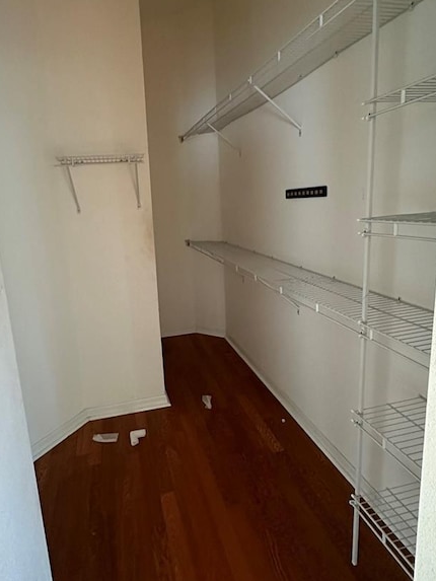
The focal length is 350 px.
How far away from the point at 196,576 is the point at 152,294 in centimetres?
142

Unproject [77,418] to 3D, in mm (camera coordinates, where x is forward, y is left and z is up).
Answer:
(2257, 908, -806)

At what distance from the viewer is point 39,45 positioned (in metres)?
1.70

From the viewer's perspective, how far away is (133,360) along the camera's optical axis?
2.38m

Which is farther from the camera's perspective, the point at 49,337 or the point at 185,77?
the point at 185,77

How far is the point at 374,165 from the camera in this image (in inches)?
54.4

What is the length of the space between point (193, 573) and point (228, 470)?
0.54m

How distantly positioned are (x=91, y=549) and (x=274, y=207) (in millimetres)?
1977

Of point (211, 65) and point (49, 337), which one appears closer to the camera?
point (49, 337)

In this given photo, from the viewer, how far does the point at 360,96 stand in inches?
56.5

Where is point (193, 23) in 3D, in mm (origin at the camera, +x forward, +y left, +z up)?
(2894, 223, 2330)

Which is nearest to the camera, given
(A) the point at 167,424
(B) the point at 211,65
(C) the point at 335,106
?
(C) the point at 335,106

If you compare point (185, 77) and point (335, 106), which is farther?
point (185, 77)

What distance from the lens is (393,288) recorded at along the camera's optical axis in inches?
55.5

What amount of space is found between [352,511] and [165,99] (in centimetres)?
319

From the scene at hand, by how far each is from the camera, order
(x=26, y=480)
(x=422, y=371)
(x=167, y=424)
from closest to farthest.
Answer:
1. (x=26, y=480)
2. (x=422, y=371)
3. (x=167, y=424)

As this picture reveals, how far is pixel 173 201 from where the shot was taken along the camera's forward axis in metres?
3.31

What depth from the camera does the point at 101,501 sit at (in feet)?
5.72

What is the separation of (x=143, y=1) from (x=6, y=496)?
339 cm

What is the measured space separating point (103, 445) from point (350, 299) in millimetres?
1607

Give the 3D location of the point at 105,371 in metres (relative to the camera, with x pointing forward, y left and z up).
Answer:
(2.33, 0.75, -0.53)

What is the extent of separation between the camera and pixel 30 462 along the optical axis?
109 centimetres

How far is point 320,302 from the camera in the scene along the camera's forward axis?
1.45 m
